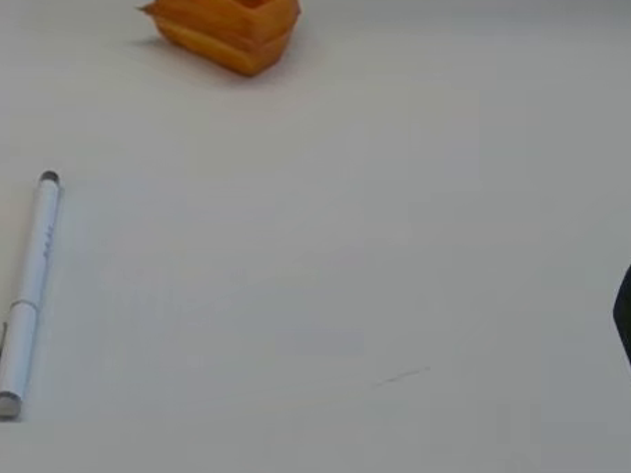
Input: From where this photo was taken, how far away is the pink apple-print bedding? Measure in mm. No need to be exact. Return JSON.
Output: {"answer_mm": null}
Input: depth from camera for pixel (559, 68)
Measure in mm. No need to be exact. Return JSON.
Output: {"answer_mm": 498}
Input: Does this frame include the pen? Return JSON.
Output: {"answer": true}
